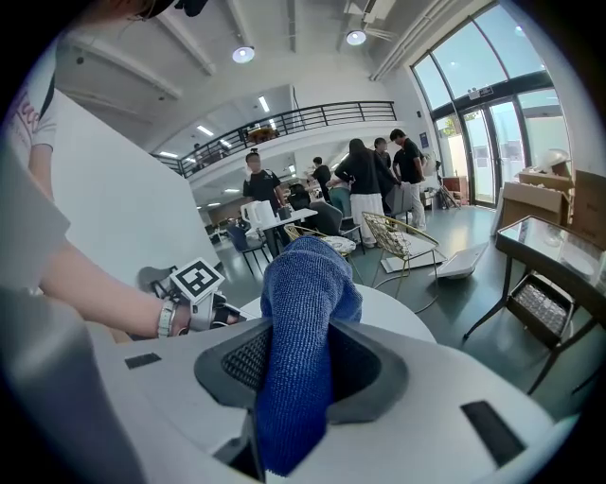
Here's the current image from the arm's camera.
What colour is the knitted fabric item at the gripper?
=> Blue
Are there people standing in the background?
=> Yes
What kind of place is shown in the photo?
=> A large indoor room with a balcony
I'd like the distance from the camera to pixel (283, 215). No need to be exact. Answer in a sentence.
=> Relative to the camera, pixel (283, 215) sits at a depth of 1.4 metres.
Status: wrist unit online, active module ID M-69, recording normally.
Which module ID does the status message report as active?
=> M-69
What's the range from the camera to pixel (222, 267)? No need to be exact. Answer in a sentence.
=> The distance between the lens and pixel (222, 267) is 3.0 metres.
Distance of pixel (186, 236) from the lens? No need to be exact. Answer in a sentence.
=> As far as I can tell, pixel (186, 236) is 2.1 metres from the camera.
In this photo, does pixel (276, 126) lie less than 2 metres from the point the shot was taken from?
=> No.
